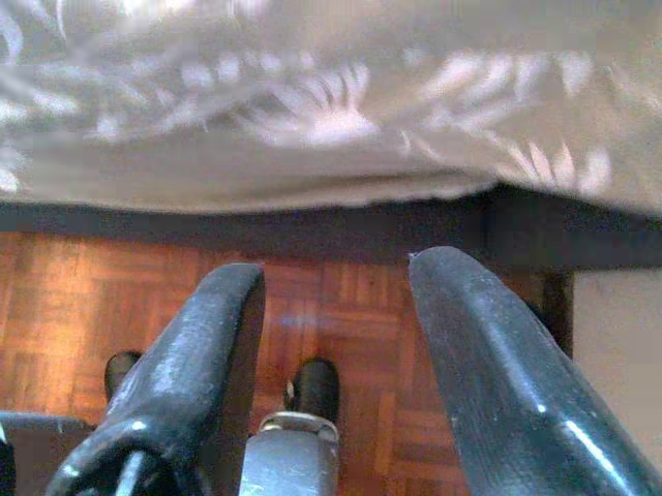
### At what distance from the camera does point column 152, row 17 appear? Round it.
about 16 centimetres

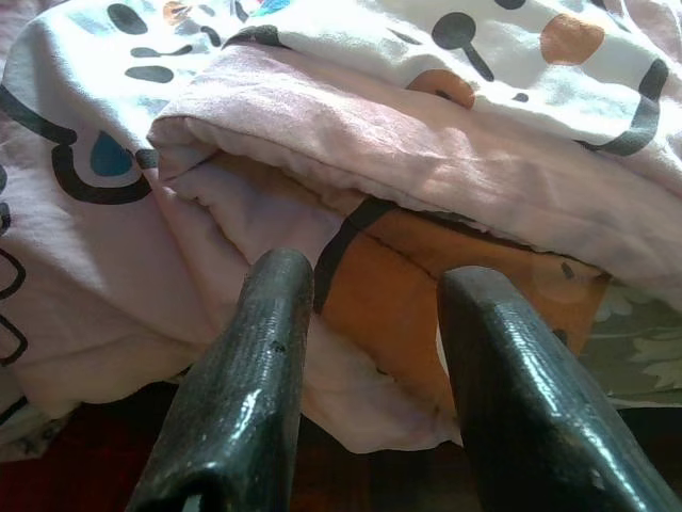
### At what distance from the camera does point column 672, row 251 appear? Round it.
about 19 centimetres

